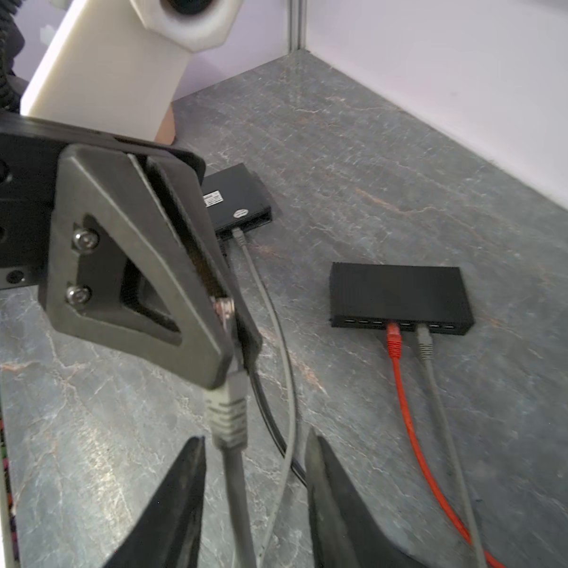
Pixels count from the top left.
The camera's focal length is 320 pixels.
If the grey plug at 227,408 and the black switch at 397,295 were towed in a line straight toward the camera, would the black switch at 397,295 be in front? no
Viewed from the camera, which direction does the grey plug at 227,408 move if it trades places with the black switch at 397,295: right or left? right
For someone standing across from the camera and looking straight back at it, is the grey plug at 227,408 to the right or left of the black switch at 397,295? right
